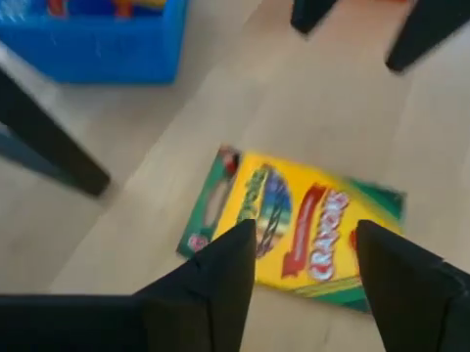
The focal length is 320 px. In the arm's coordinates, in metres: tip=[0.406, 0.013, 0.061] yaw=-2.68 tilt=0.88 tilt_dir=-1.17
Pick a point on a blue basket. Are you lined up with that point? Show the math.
Blue basket: at (95, 48)
Spot straight below the gripper: (287, 277)
Offset right in the image ≈ -0.115 m
Offset up in the image ≈ 0.121 m
Image right, in the arm's axes = (cos(yaw), sin(yaw)) = (cos(-2.68), sin(-2.68)) = (-0.895, -0.445)
Image up, in the arm's axes = (-sin(yaw), cos(yaw)) = (0.445, -0.895)
Move = offset right × image right + offset up × image up = -0.115 × (-0.895, -0.445) + 0.121 × (0.445, -0.895) = (0.157, -0.057) m
Target = tip + move = (0.406, 0.013) + (0.157, -0.057) = (0.563, -0.044) m
Length of the move = √(0.157² + (-0.057)²) = 0.167 m
Lined up (within 0.02 m)? 0.167 ≥ 0.02, so no
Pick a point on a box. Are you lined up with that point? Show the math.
Box: at (306, 204)
Spot straight below the gripper: (287, 277)
Offset right in the image ≈ 0.011 m
Offset up in the image ≈ 0.040 m
Image right, in the arm's axes = (cos(yaw), sin(yaw)) = (cos(-2.68), sin(-2.68)) = (-0.895, -0.445)
Image up, in the arm's axes = (-sin(yaw), cos(yaw)) = (0.445, -0.895)
Move = offset right × image right + offset up × image up = 0.011 × (-0.895, -0.445) + 0.040 × (0.445, -0.895) = (0.008, -0.041) m
Target = tip + move = (0.406, 0.013) + (0.008, -0.041) = (0.414, -0.028) m
Length of the move = √(0.008² + (-0.041)²) = 0.042 m
Lined up (within 0.02 m)? 0.042 ≥ 0.02, so no
